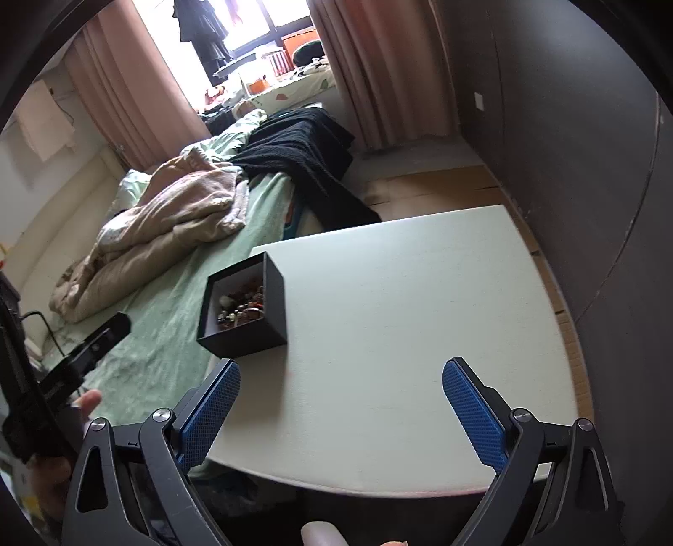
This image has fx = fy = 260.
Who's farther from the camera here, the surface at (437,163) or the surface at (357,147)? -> The surface at (357,147).
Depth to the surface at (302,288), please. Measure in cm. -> About 34.6 cm.
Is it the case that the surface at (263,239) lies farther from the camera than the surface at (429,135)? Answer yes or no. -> no
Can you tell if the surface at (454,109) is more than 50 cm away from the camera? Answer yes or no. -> yes
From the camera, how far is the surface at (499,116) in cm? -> That's 72.3 cm.
